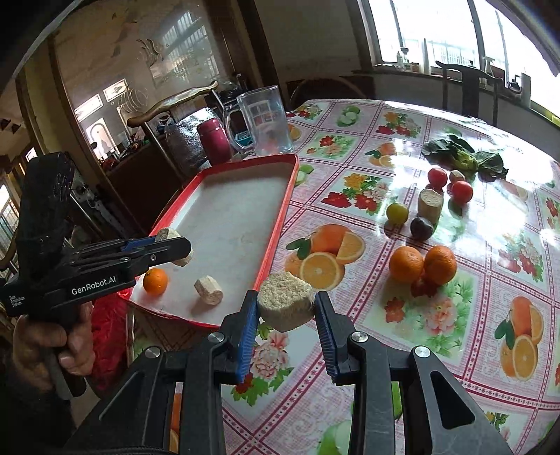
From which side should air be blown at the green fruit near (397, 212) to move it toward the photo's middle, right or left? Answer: right
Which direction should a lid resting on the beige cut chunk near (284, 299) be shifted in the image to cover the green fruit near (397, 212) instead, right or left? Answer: right
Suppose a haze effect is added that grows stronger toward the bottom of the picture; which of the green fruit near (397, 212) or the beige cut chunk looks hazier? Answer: the beige cut chunk
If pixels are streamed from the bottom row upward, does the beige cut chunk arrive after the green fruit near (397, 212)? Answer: no
